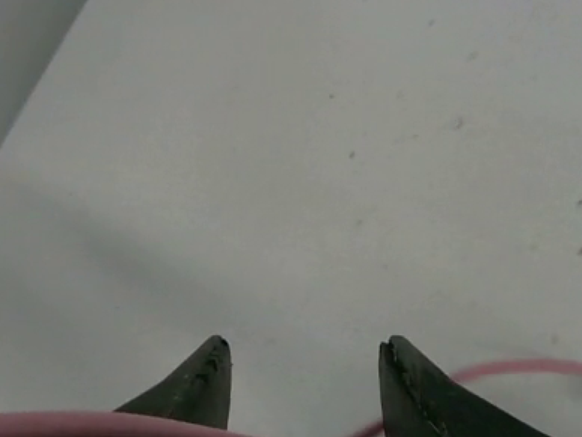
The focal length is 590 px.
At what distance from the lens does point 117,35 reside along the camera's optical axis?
58.4 cm

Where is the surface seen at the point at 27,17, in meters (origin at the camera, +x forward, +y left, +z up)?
(0.696, 0.301, 0.229)

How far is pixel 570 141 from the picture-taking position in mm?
309

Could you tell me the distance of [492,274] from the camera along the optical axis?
0.304 metres

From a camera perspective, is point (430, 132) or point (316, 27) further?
point (316, 27)

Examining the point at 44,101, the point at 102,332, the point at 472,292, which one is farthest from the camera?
the point at 44,101

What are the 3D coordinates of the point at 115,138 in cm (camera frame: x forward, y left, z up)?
(52.4, 15.2, 6.9)

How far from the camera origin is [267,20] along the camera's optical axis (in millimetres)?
477

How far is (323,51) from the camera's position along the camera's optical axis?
431mm

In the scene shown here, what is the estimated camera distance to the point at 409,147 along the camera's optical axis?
1.186ft

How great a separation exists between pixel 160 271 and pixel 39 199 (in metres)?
0.189

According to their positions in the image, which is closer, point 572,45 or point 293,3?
point 572,45

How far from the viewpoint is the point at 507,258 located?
0.995ft

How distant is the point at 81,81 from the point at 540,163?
1.472 ft

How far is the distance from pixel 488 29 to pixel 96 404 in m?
0.365

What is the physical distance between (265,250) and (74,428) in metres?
0.305

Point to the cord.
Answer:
[51,430]

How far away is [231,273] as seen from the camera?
0.398m
